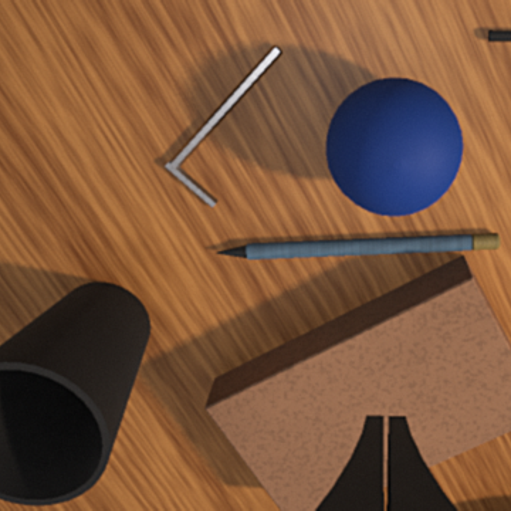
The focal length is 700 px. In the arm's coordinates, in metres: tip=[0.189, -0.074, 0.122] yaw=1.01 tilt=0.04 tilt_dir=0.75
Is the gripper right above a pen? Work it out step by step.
Pen: at (365, 246)
Going straight down, the gripper lands at: (369, 200)
Error right in the image ≈ -0.001 m
Error up in the image ≈ -0.035 m
Image right, in the arm's axes = (cos(yaw), sin(yaw)) = (cos(1.01), sin(1.01)) = (0.532, 0.847)
Image up, in the arm's axes = (-sin(yaw), cos(yaw)) = (-0.847, 0.532)
Move = error right · image right + error up · image up = -0.001 · (0.532, 0.847) + (-0.035) · (-0.847, 0.532) = (0.029, -0.019) m
Target = tip + move = (0.189, -0.074) + (0.029, -0.019) = (0.218, -0.093) m
Length of the move = √(0.029² + (-0.019)²) = 0.035 m
Lined up (within 0.02 m)? 0.035 ≥ 0.02, so no
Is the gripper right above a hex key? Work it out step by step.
Hex key: at (215, 121)
Going straight down, the gripper lands at: (369, 200)
Error right in the image ≈ -0.068 m
Error up in the image ≈ 0.022 m
Image right, in the arm's axes = (cos(yaw), sin(yaw)) = (cos(1.01), sin(1.01)) = (0.532, 0.847)
Image up, in the arm's axes = (-sin(yaw), cos(yaw)) = (-0.847, 0.532)
Move = error right · image right + error up · image up = -0.068 · (0.532, 0.847) + 0.022 · (-0.847, 0.532) = (-0.055, -0.046) m
Target = tip + move = (0.189, -0.074) + (-0.055, -0.046) = (0.134, -0.120) m
Length of the move = √((-0.055)² + (-0.046)²) = 0.072 m
Lined up (within 0.02 m)? 0.072 ≥ 0.02, so no
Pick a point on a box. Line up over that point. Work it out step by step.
Box: at (376, 369)
Going straight down, the gripper lands at: (369, 200)
Error right in the image ≈ 0.005 m
Error up in the image ≈ -0.089 m
Image right, in the arm's axes = (cos(yaw), sin(yaw)) = (cos(1.01), sin(1.01)) = (0.532, 0.847)
Image up, in the arm's axes = (-sin(yaw), cos(yaw)) = (-0.847, 0.532)
Move = error right · image right + error up · image up = 0.005 · (0.532, 0.847) + (-0.089) · (-0.847, 0.532) = (0.078, -0.043) m
Target = tip + move = (0.189, -0.074) + (0.078, -0.043) = (0.267, -0.117) m
Length of the move = √(0.078² + (-0.043)²) = 0.089 m
Lined up before moving (within 0.02 m)? 0.089 ≥ 0.02, so no
